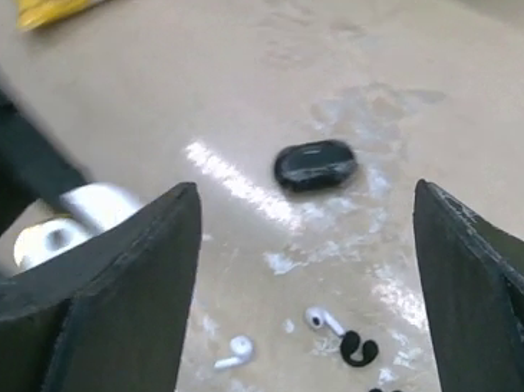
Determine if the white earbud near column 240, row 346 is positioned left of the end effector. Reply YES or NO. YES
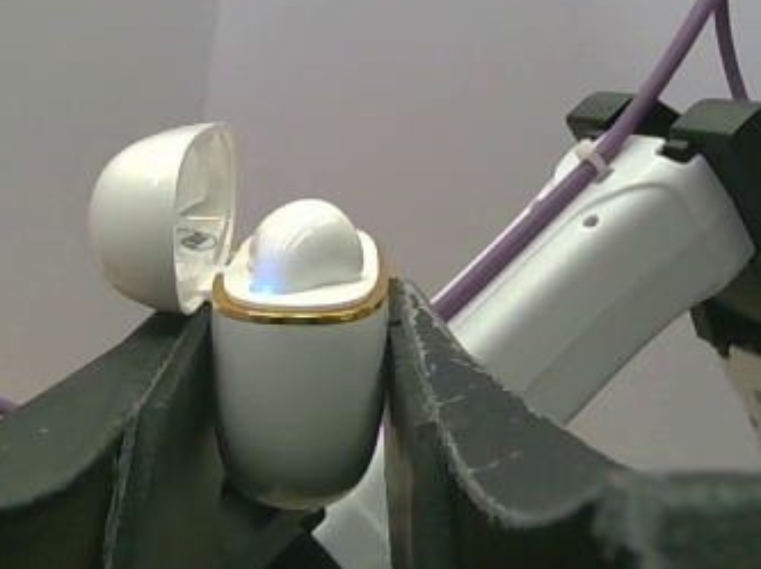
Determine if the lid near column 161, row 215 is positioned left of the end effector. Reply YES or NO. YES
